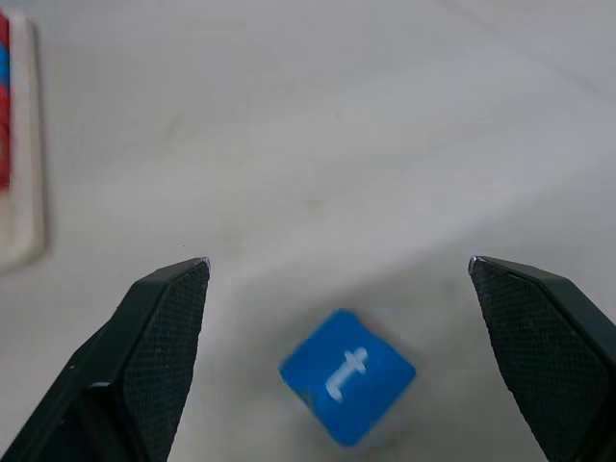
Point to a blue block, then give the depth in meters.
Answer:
(346,376), 0.104 meters

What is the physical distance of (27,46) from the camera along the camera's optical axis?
20.2 cm

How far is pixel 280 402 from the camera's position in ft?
0.357

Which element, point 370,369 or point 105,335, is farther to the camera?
point 370,369

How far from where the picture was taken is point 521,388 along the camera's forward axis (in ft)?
0.259

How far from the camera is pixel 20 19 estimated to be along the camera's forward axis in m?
0.216

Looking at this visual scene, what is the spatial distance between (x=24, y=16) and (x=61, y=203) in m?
0.148

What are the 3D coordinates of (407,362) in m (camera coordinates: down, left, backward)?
(0.038, -0.030, -0.108)

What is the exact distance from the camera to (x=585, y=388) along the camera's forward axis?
61mm

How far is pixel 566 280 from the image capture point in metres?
0.075

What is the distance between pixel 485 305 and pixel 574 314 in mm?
28

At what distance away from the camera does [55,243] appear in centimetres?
14.0

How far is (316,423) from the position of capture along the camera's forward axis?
0.107 m

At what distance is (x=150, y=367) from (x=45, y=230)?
10.8 cm

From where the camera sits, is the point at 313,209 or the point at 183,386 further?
the point at 313,209

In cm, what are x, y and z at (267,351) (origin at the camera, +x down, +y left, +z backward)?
(3.7, 1.1, -11.6)

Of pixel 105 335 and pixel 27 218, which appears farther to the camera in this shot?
pixel 27 218
